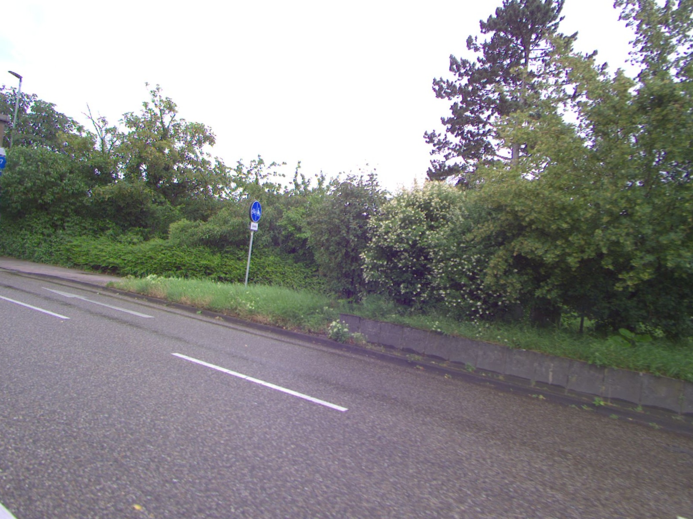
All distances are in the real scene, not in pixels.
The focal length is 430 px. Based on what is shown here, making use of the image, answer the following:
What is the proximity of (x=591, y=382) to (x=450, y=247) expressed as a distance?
3.35 m

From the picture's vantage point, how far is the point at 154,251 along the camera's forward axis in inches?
717

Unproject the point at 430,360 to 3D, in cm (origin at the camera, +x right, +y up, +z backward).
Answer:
(161, -187, -822)

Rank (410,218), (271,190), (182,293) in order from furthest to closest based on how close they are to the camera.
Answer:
(271,190), (182,293), (410,218)

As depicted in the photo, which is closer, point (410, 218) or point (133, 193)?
point (410, 218)

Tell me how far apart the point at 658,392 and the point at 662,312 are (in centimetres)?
160

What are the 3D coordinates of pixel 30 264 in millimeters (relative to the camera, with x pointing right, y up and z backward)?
(-13604, -223, -18095)

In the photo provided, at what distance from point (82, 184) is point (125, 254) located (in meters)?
4.22

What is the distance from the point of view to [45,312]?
8086 millimetres

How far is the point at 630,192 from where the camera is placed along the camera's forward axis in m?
6.48

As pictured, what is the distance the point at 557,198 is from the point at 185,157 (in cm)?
2063

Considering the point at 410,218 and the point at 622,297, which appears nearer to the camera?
the point at 622,297

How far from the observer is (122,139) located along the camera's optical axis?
67.1 feet

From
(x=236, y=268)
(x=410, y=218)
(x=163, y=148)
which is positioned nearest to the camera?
(x=410, y=218)

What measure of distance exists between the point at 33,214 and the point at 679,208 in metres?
23.6

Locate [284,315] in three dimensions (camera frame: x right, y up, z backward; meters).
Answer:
(-1.45, -1.25, -9.84)

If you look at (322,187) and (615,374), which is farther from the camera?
(322,187)

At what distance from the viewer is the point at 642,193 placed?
6409mm

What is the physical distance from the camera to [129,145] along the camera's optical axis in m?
22.9

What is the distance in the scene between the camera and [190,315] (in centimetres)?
1046

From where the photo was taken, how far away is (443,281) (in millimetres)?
8776

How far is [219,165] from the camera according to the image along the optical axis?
23578mm

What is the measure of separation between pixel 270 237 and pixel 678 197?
48.6 feet
